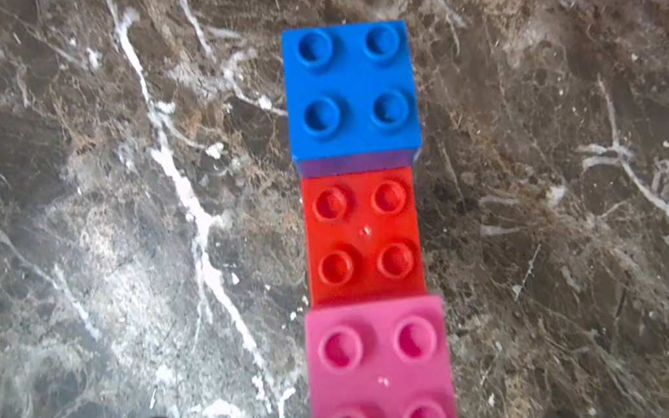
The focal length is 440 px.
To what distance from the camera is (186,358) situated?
0.827 feet

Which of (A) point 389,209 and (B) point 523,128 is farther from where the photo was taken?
(B) point 523,128

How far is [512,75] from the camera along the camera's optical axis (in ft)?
0.867

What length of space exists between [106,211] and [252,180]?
0.281 feet

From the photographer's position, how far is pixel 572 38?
0.872 ft

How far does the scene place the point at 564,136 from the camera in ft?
0.851

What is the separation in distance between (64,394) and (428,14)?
0.968 ft

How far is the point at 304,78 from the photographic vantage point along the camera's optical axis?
0.346ft

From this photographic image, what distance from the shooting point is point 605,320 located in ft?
0.811

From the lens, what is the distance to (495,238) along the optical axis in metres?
0.254

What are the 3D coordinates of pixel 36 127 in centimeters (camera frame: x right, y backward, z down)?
(-17.6, -26.9, -4.6)

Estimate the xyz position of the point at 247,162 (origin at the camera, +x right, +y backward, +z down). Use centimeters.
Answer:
(-5.1, -26.3, -2.6)

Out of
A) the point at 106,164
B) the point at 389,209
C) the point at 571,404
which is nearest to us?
the point at 389,209

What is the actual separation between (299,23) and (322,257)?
0.196 metres

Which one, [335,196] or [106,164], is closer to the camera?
[335,196]

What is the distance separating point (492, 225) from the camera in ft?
0.836

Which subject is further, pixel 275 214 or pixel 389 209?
pixel 275 214

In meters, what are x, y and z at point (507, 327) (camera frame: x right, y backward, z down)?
(0.100, -0.248, 0.063)

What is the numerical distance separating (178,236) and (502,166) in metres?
0.196

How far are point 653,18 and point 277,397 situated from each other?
1.045 feet

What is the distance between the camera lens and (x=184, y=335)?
9.98 inches

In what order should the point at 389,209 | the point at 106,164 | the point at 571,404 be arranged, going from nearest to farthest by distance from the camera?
the point at 389,209 < the point at 571,404 < the point at 106,164

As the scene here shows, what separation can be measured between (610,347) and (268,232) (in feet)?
0.676
